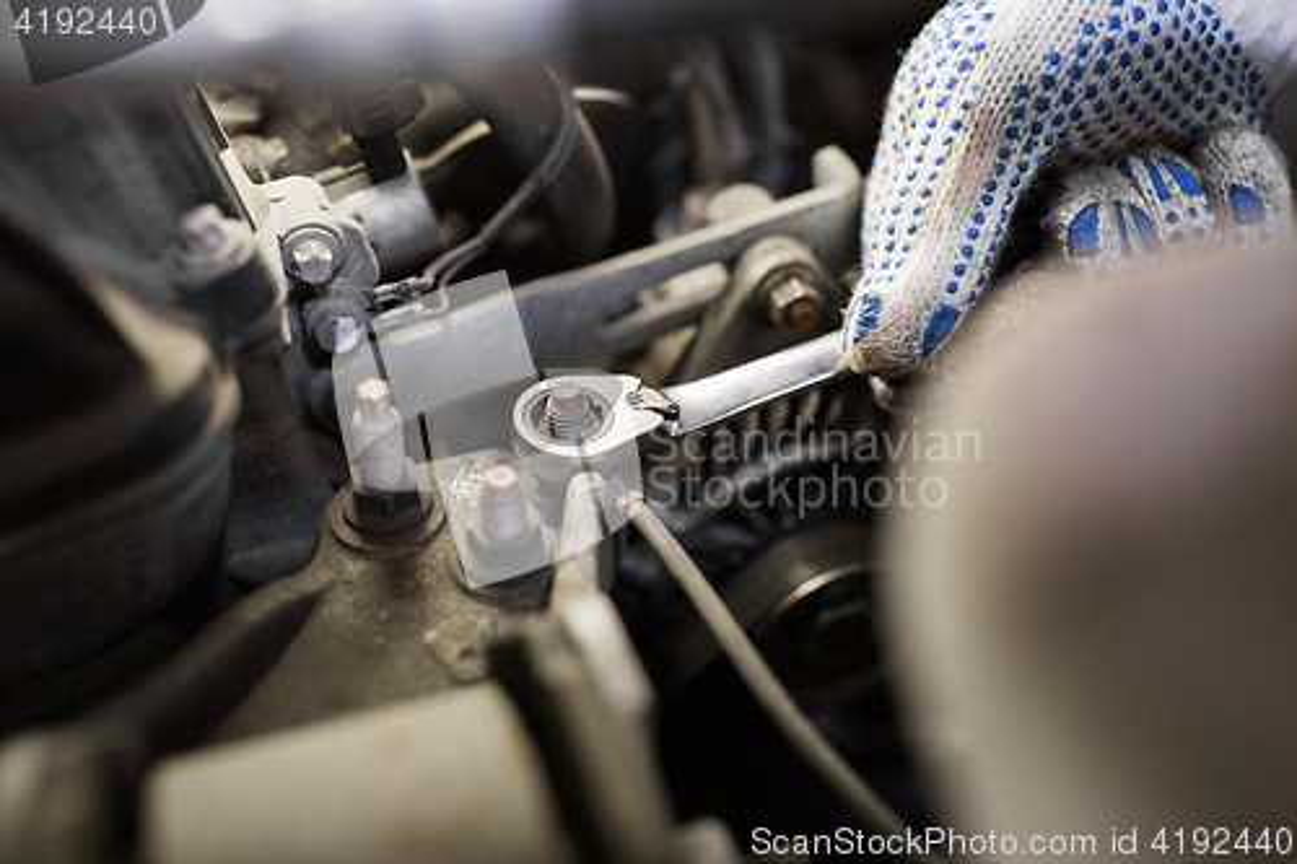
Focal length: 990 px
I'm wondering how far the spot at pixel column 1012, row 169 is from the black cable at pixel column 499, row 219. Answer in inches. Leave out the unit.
5.7

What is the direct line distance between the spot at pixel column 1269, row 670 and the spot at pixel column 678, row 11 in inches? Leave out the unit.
13.2

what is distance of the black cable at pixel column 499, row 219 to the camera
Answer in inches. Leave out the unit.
11.6

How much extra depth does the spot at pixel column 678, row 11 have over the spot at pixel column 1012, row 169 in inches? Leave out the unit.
6.1

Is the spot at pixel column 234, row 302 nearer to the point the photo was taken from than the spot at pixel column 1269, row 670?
Nope

